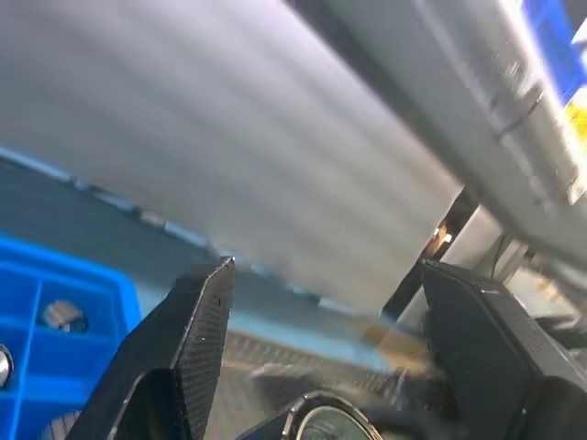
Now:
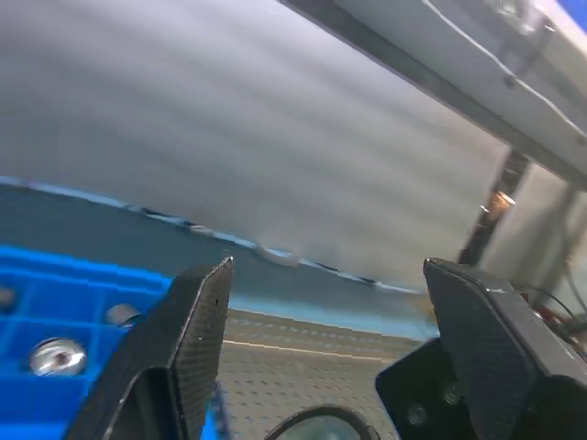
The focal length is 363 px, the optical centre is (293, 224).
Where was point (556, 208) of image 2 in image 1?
[489, 253]
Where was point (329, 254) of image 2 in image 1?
[280, 264]
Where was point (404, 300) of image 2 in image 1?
[344, 320]
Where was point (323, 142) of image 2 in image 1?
[295, 152]
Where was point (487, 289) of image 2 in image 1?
on the gripper
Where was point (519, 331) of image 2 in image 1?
on the gripper
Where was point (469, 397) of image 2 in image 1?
on the gripper
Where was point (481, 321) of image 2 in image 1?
on the gripper
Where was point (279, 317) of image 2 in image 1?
hidden
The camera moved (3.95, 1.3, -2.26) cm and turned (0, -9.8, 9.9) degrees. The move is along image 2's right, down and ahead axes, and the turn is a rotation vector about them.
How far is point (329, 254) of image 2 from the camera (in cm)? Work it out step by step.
Same point in image 1: (280, 264)
Lens distortion: small
Corrected for the turn = (280, 264) rotated by (0, 9.8, -9.9) degrees = (349, 261)
Shift in x = 349 - 329 = 20 px
Pixels from centre = 349 - 293 = 56 px
Depth = (focal length · move right - pixels from centre · move ahead) / shift = (363 · 3.95 - 56 · (-2.26)) / 20 = (1433.85 - (-126.56)) / 20 = 1560.41 / 20 = 78.0 cm
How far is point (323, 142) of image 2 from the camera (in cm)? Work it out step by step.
Same point in image 1: (295, 152)
Lens distortion: small
Corrected for the turn = (295, 152) rotated by (0, 9.8, -9.9) degrees = (345, 146)
Shift in x = 345 - 323 = 22 px
Pixels from centre = 345 - 293 = 52 px
Depth = (focal length · move right - pixels from centre · move ahead) / shift = (363 · 3.95 - 52 · (-2.26)) / 22 = (1433.85 - (-117.52)) / 22 = 1551.37 / 22 = 70.5 cm
